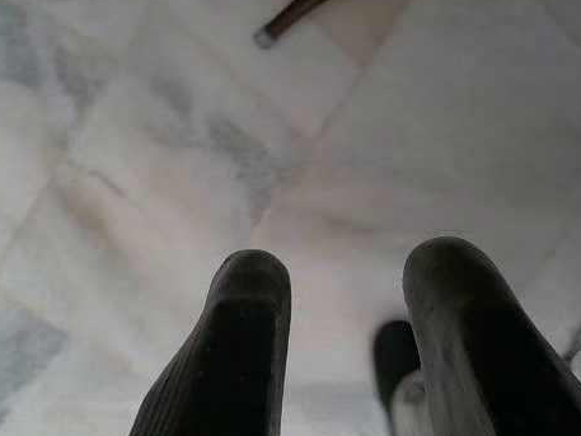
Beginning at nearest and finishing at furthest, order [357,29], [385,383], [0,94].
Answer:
[385,383]
[357,29]
[0,94]

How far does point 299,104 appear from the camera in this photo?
2.234 ft

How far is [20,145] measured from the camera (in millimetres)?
731

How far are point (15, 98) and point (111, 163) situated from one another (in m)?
0.165

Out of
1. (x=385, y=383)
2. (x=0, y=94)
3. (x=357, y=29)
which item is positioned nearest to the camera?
(x=385, y=383)

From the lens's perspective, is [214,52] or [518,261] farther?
[214,52]

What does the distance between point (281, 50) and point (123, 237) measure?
31.7cm

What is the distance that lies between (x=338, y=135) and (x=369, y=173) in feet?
0.204

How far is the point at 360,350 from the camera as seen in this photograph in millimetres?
645

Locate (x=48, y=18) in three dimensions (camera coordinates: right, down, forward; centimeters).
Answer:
(-32.7, -27.0, 74.5)

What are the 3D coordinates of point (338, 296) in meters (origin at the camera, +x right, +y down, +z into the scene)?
(0.060, 0.100, 0.654)

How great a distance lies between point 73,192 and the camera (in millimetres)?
714

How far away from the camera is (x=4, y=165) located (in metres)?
0.731

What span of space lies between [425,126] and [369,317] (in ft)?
0.813

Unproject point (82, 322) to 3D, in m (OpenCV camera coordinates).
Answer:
(-0.274, 0.138, 0.697)

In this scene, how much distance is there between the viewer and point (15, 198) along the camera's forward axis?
28.51 inches

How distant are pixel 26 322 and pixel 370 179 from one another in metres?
0.491

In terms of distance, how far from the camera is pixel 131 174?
70.4 cm

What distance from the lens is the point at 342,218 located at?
660 mm

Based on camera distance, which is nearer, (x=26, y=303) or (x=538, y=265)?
(x=538, y=265)

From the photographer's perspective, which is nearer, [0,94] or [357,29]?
[357,29]

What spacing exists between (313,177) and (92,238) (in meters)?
0.302

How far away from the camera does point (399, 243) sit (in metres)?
0.650
